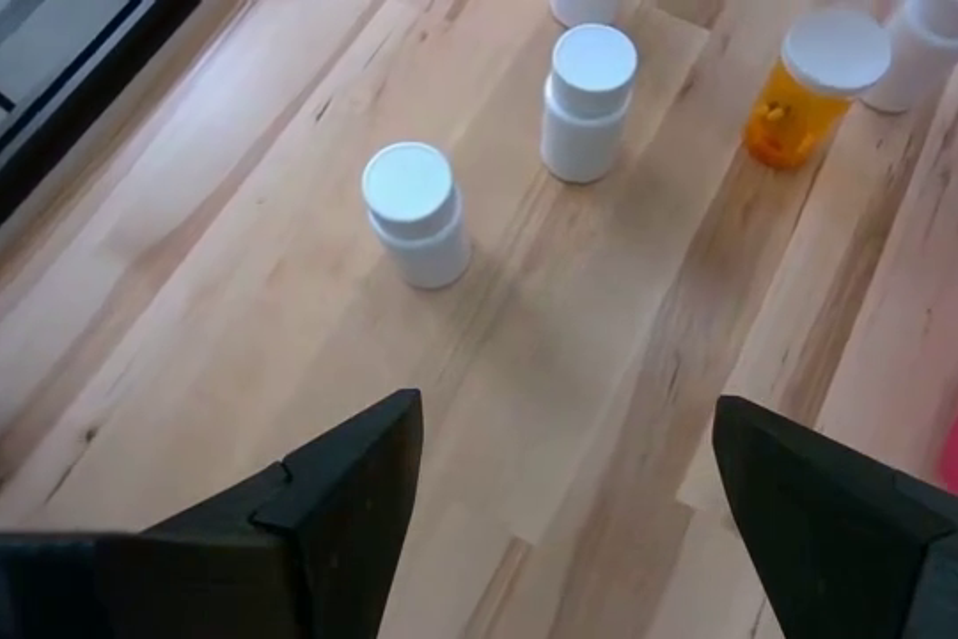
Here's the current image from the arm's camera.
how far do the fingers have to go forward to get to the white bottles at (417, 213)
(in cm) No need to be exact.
12 cm
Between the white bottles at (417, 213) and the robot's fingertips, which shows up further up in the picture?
The white bottles at (417, 213)
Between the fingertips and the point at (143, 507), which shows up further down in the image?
The point at (143, 507)
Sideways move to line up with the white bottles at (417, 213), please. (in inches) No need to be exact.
Left by 2 in
